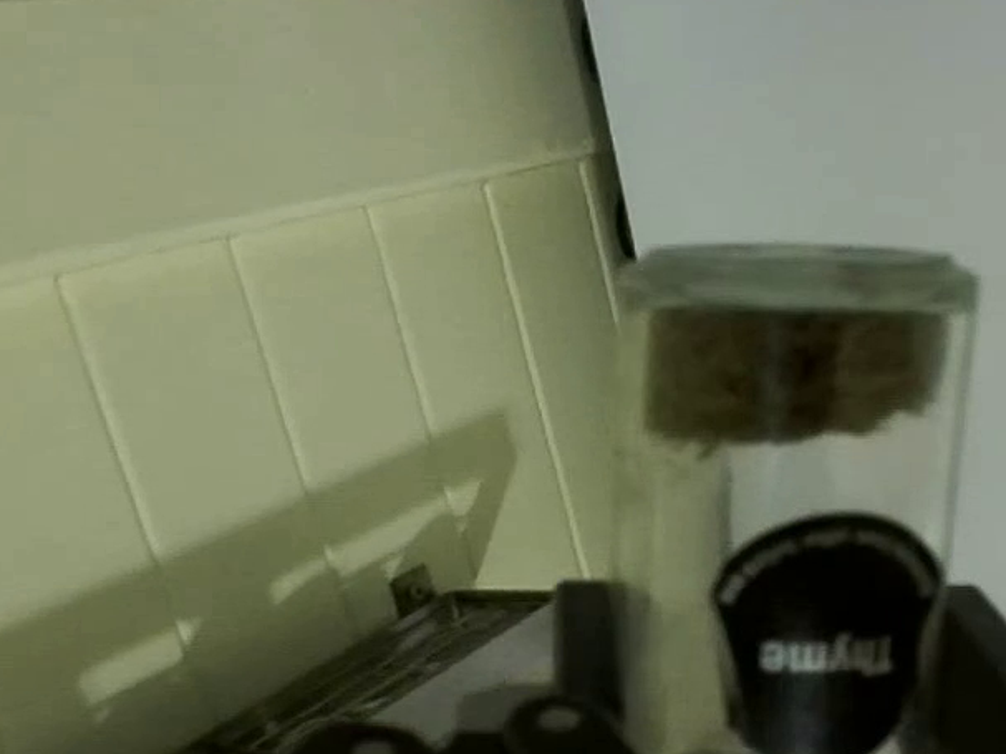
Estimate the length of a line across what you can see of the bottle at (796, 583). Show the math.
Actual size ≈ 3.8 cm
Endpoints: (618, 581), (941, 585)
Apparent size = sqrt((941 - 618)^2 + (585 - 581)^2) = 323 px
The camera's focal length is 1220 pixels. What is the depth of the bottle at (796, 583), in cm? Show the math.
Depth = focal length * actual size / apparent size = 1220 * 3.8 / 323 = 14.4 cm
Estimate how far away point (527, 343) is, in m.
0.658
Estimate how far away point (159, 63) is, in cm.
48.2
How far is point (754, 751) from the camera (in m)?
0.145
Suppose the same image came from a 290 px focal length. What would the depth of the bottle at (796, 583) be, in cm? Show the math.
Depth = focal length * actual size / apparent size = 290 * 3.8 / 323 = 3.4 cm
